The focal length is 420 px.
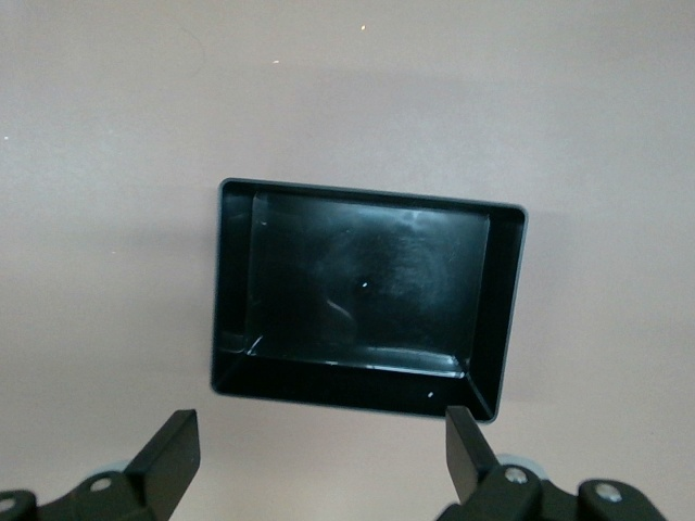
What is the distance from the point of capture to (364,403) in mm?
476

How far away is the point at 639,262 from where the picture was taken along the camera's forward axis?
1.729 ft

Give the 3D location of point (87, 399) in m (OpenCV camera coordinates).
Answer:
(-0.370, 0.194, 0.587)

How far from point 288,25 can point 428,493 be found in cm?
64.4

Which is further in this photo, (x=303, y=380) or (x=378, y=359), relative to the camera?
(x=378, y=359)

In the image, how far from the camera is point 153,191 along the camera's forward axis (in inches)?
21.44

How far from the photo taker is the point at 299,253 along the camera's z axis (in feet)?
1.798

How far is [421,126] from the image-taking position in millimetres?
519

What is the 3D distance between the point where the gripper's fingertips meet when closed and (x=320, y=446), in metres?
0.463

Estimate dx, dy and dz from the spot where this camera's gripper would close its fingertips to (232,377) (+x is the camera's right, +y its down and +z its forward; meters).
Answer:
(-0.131, 0.080, 0.344)

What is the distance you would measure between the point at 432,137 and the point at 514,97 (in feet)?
0.356

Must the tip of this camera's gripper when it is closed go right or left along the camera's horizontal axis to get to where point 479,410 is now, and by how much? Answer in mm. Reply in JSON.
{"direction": "right", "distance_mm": 158}

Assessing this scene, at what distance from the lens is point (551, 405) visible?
1.830 ft

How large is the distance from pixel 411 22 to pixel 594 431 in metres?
0.579

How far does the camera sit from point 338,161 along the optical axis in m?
0.530

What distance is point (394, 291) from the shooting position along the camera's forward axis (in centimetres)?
54.9

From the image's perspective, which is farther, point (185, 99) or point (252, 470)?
point (252, 470)

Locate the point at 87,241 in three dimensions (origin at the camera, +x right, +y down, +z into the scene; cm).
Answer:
(-35.1, -2.8, 55.7)

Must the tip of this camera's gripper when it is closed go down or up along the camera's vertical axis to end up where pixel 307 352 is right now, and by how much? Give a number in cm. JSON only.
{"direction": "down", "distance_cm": 6.1}

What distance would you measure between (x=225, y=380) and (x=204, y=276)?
0.144 m

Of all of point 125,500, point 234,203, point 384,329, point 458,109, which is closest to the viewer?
point 125,500

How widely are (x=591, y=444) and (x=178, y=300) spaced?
58.9 centimetres

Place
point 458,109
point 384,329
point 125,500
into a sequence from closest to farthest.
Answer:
point 125,500 → point 458,109 → point 384,329

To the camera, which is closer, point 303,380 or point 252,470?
point 303,380

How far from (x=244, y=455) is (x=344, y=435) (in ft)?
0.475

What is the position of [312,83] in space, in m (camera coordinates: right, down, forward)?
(-0.047, -0.222, 0.518)

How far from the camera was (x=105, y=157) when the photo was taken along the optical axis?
541 millimetres
